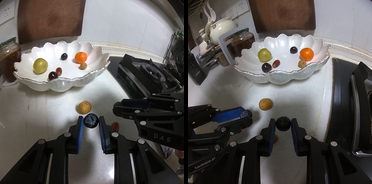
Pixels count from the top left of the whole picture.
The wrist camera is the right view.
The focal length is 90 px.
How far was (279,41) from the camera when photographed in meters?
0.326

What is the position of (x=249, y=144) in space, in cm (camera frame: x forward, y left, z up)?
(6.4, 2.8, -4.7)

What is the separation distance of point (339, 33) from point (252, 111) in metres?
0.395

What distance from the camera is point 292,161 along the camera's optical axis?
10.5cm

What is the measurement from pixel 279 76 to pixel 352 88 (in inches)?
7.14

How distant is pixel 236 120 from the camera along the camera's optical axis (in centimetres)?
10.6

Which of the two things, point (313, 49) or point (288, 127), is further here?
point (313, 49)

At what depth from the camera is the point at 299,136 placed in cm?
7.8

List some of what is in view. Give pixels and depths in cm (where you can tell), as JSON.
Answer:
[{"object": "black gas stove", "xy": [367, 107]}, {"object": "wooden board", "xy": [283, 15]}, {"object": "dark round fruit", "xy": [283, 123], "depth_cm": 11.5}, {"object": "jar", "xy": [243, 41], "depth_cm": 27.5}, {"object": "teapot", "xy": [221, 30]}, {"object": "knife block", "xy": [193, 69]}]

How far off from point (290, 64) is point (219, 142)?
260mm

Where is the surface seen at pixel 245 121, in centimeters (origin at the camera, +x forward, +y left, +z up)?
(11.3, 5.0, -4.1)

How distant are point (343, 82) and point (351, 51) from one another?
19.1 cm

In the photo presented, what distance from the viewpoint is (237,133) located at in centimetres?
10.0

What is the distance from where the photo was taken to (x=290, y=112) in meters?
0.165

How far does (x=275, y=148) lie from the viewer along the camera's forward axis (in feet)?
0.410

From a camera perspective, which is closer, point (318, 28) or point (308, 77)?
point (308, 77)

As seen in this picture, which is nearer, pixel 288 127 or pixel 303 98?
pixel 288 127

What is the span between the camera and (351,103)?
0.141 meters
